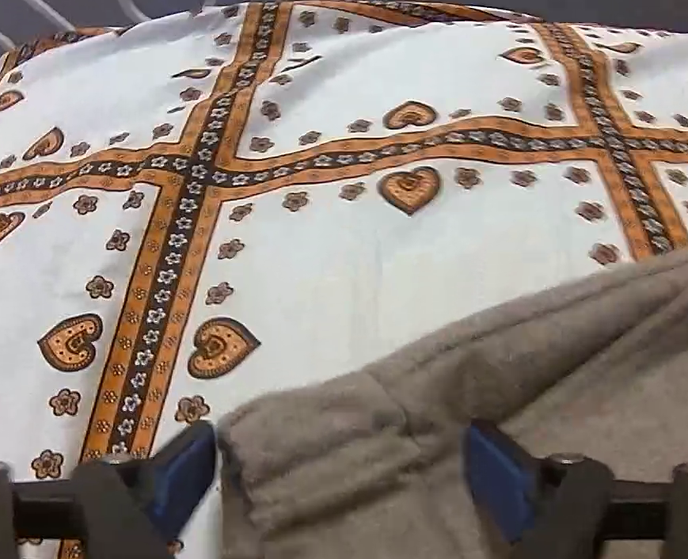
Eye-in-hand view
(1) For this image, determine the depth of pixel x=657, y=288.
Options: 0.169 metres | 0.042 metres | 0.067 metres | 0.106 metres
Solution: 0.169 metres
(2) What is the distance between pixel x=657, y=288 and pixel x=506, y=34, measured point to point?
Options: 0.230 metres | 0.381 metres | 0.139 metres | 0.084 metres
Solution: 0.230 metres
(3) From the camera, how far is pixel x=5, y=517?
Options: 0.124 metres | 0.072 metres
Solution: 0.072 metres
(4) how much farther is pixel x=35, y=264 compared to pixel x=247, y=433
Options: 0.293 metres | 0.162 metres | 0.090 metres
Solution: 0.090 metres
